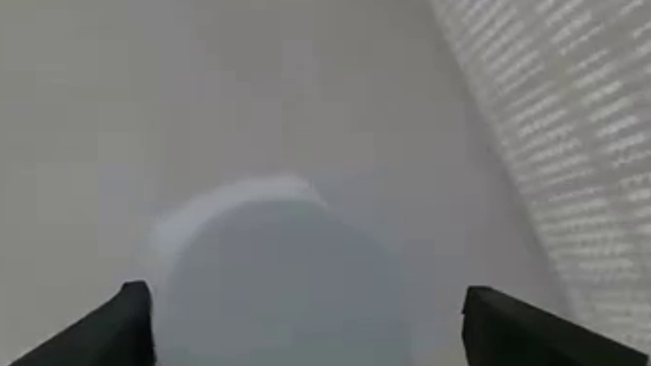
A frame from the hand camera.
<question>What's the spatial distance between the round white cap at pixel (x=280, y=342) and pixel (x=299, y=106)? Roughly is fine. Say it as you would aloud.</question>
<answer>ten centimetres</answer>
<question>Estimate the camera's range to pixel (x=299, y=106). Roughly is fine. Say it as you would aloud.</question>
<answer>eighteen centimetres</answer>
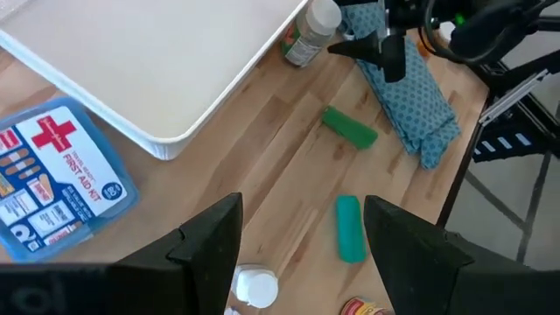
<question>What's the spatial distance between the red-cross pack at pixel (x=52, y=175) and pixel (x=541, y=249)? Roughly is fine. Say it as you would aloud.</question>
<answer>two hundred eighty-two centimetres</answer>
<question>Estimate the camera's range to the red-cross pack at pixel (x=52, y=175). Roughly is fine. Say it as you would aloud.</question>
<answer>thirty-one centimetres</answer>
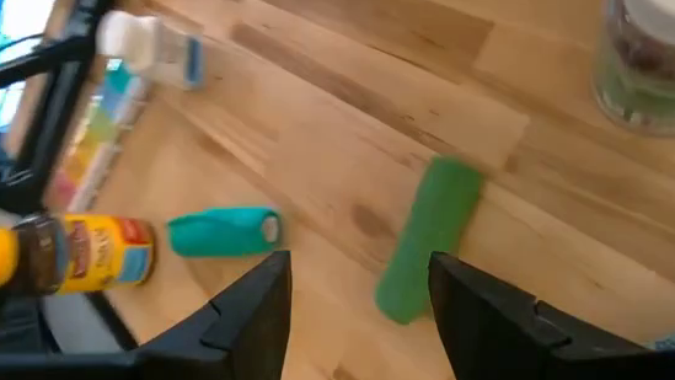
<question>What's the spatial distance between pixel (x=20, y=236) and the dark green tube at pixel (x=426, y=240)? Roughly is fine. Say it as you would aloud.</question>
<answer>thirty-three centimetres</answer>
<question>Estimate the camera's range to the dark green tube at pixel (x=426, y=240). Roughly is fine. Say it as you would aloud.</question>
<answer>twenty-four centimetres</answer>
